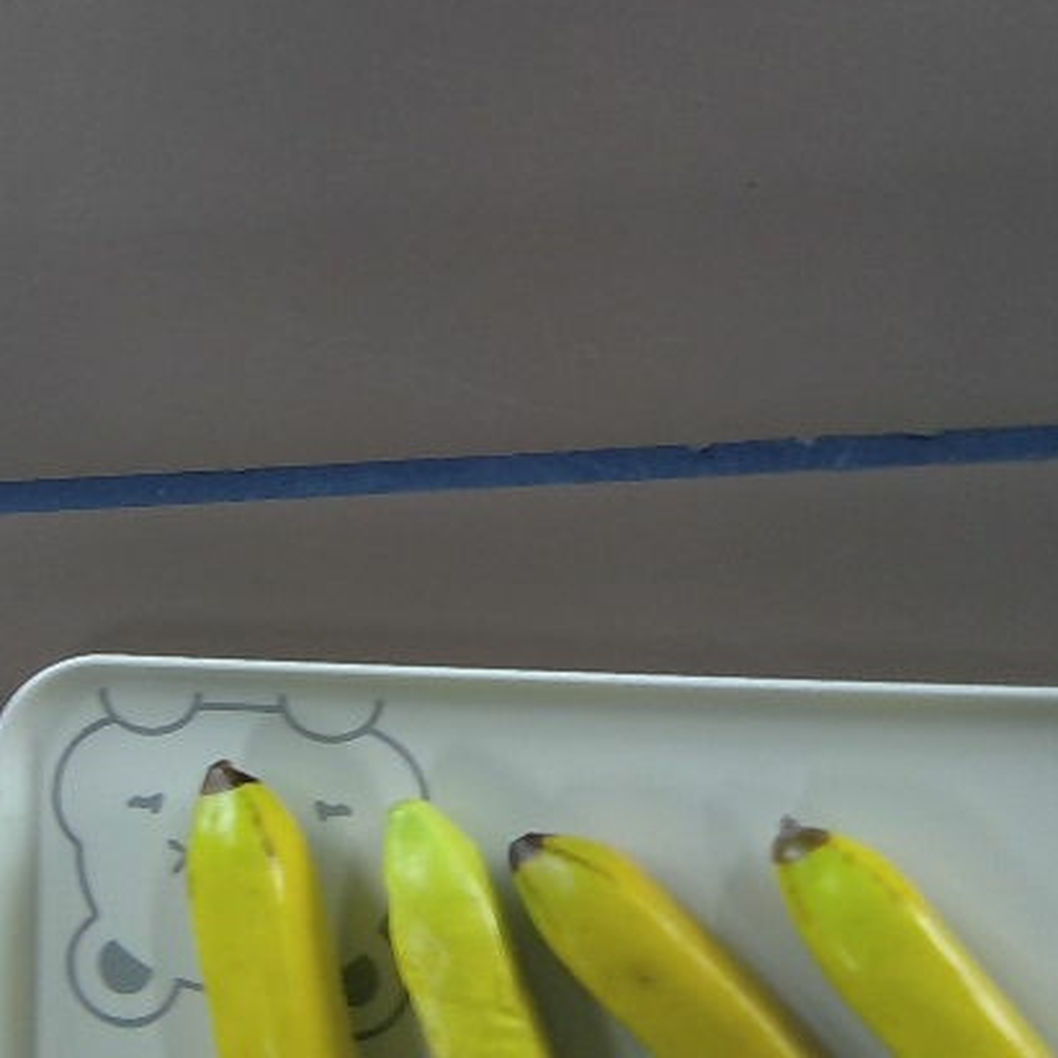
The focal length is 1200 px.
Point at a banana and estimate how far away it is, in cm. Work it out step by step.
Position in the image: (881, 943)
Edge pixels: (843, 998), (938, 919)
Apparent size = sqrt((938 - 843)^2 + (998 - 919)^2) = 124 px
Real size ≈ 3.2 cm
Distance = focal length * real size / apparent size = 1200 * 3.2 / 124 = 31.0 cm
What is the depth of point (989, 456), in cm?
34.3
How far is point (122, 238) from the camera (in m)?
0.37
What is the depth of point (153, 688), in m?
0.36
